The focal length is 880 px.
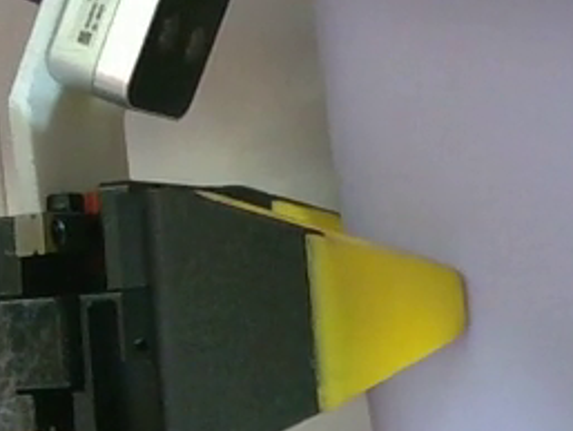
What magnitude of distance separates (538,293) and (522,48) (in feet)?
0.205

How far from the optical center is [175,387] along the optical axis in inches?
6.97

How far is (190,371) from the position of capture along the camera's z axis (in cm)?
17.8

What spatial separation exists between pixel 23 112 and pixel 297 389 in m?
0.091

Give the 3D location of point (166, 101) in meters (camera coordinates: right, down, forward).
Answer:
(-0.031, -0.030, 0.233)

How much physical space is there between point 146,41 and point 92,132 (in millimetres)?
29

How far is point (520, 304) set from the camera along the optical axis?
0.739 ft

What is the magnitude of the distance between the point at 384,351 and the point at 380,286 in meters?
0.014

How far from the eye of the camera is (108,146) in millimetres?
231

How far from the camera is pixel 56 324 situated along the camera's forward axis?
0.184 m

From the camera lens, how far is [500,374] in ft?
0.773

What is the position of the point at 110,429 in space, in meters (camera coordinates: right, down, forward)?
(-0.035, 0.043, 0.184)

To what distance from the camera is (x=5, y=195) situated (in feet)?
2.601

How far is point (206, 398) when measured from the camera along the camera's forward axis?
7.01 inches

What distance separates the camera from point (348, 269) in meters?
0.183

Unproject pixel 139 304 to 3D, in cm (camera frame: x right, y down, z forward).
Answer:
(-2.9, 1.8, 18.0)

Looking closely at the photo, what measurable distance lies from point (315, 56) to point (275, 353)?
146mm

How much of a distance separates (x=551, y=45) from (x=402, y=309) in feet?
0.240
